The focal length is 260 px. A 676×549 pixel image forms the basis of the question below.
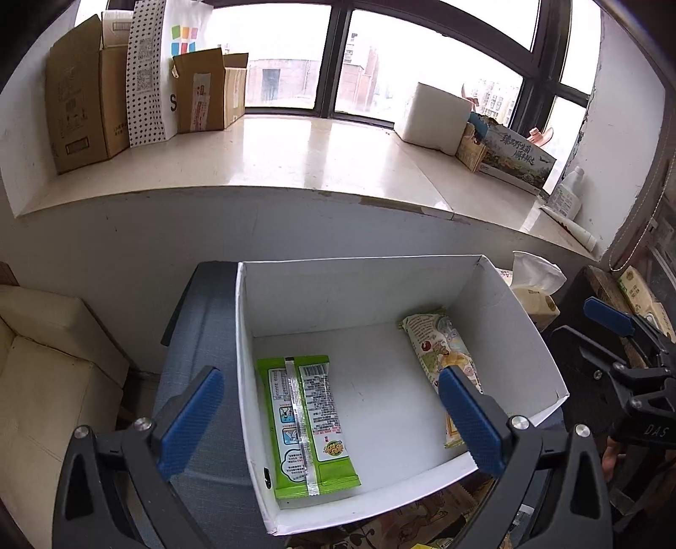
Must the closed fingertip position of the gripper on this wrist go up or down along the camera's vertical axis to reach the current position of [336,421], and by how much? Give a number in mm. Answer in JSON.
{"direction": "down", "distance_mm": 92}

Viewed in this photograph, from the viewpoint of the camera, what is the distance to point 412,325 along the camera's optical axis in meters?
0.32

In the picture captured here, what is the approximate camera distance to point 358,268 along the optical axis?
0.25m

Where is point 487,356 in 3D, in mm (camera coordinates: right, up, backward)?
(200, -82, -287)

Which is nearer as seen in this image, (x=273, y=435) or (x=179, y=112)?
(x=273, y=435)

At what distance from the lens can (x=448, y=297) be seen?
1.071 feet

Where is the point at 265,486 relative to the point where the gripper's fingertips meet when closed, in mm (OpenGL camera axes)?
(-44, -92, 0)

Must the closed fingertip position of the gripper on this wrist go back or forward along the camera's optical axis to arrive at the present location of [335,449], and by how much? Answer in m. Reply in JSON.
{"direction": "forward", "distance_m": 0.083}

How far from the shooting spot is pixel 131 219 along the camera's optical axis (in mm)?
296

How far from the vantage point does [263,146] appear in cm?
40.6

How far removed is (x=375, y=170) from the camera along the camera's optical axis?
0.39 metres

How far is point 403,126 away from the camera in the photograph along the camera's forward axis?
57.7 centimetres

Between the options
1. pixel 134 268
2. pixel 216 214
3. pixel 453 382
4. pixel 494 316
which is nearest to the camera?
pixel 453 382

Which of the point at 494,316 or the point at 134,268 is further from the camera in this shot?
the point at 134,268

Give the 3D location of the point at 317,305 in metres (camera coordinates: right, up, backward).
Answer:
(-0.018, -0.013, -0.277)

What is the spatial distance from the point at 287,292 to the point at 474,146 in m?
0.61

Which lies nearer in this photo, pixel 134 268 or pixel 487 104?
pixel 134 268

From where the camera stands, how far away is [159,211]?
0.974 feet

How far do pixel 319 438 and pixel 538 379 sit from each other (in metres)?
0.24

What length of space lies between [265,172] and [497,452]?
1.233 ft

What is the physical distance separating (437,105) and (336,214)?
487 millimetres

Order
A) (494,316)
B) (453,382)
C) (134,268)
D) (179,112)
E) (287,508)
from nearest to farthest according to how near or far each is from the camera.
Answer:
1. (453,382)
2. (287,508)
3. (494,316)
4. (134,268)
5. (179,112)

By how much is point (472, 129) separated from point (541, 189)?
333 millimetres

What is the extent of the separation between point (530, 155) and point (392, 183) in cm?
54.6

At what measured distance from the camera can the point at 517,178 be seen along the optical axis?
57.0cm

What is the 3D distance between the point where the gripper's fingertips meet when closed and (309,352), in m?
0.17

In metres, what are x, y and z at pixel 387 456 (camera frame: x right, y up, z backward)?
(0.056, -0.170, -0.227)
